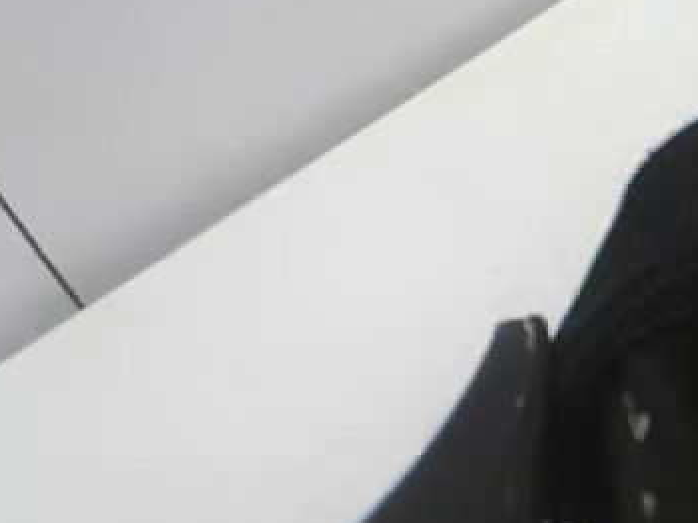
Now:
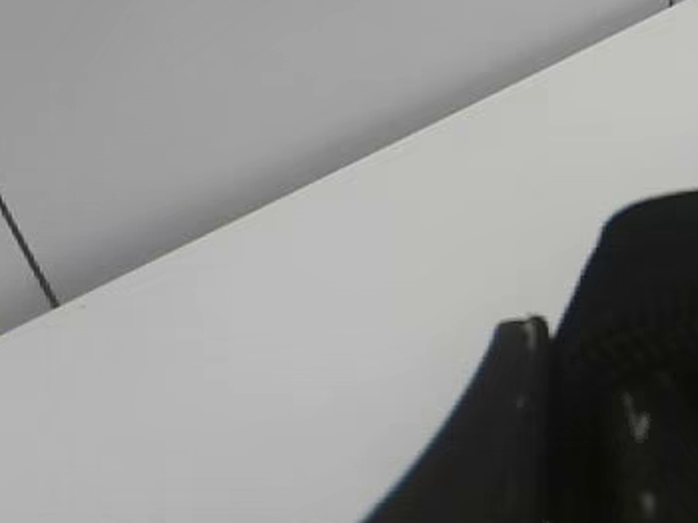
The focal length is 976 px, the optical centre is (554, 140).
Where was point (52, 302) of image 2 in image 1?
[76, 304]
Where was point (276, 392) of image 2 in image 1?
[308, 366]
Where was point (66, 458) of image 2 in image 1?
[104, 457]
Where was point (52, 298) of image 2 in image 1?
[76, 300]
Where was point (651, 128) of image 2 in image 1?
[663, 55]
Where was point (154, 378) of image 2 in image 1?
[184, 367]
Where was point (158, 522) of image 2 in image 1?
[203, 510]
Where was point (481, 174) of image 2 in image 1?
[493, 123]
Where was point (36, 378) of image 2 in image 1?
[66, 382]
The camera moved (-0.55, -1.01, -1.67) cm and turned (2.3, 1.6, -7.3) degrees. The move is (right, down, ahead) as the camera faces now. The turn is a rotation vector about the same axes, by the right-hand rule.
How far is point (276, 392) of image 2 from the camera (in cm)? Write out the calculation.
Same point in image 1: (308, 366)
Lens distortion: small
With the camera's turn undone = (308, 366) rotated by (-2.3, -1.6, 7.3) degrees = (247, 374)
Shift in x = 247 - 276 = -29 px
Pixels from centre = 247 - 554 = -307 px
Depth = (focal length · move right - pixels from centre · move ahead) / shift = (976 · (-0.55) - (-307) · (-1.67)) / (-29) = (-536.8 - 512.69) / (-29) = -1049.49 / (-29) = 36.2 cm
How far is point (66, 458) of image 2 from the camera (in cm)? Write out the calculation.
Same point in image 1: (104, 457)
Lens distortion: small
With the camera's turn undone = (104, 457) rotated by (-2.3, -1.6, 7.3) degrees = (24, 442)
Shift in x = 24 - 66 = -42 px
Pixels from centre = 24 - 554 = -530 px
Depth = (focal length · move right - pixels from centre · move ahead) / shift = (976 · (-0.55) - (-530) · (-1.67)) / (-42) = (-536.8 - 885.1) / (-42) = -1421.9 / (-42) = 33.9 cm
